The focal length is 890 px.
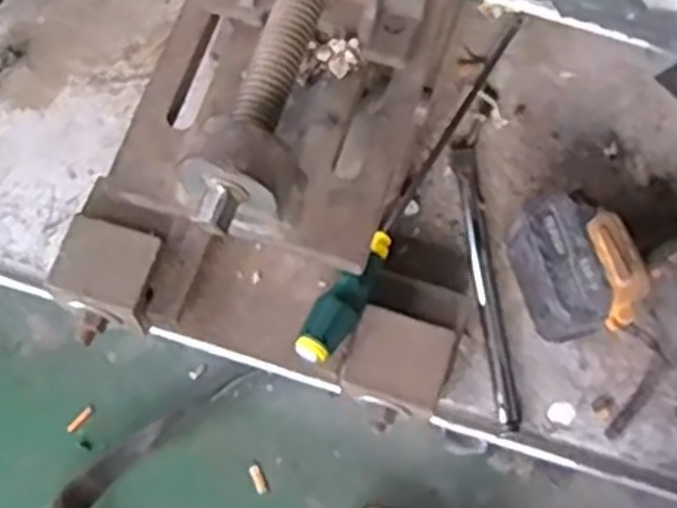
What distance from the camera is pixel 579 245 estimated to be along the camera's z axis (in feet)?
2.408

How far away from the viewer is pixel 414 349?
0.729 metres

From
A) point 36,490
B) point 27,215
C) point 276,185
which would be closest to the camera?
point 276,185

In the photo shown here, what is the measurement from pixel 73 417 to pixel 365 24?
900mm

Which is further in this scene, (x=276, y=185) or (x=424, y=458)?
(x=424, y=458)

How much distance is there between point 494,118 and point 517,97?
35 millimetres

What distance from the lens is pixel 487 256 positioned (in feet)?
2.639

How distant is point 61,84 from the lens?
2.829 feet

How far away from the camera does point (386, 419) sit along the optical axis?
29.21 inches

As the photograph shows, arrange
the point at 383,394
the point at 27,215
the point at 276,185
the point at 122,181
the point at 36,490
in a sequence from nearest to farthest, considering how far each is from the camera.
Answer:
the point at 276,185, the point at 122,181, the point at 383,394, the point at 27,215, the point at 36,490

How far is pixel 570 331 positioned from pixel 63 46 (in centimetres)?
55.4

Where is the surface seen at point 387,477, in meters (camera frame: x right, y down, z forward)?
(0.069, 0.315, 1.267)

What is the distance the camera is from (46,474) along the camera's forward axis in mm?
1264

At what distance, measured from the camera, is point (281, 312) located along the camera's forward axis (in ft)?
2.539

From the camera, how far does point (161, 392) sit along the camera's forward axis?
128.7cm

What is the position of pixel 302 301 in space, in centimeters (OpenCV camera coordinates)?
(-3.1, 4.1, 78.0)

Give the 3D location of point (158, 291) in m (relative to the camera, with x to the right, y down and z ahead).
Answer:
(-0.153, 0.032, 0.763)

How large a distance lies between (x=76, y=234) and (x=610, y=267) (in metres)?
0.443

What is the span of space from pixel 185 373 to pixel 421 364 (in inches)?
25.25

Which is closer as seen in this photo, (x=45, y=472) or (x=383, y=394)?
(x=383, y=394)

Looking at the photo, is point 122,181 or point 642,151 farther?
point 642,151

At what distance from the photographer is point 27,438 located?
1281 millimetres

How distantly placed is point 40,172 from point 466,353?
425 millimetres
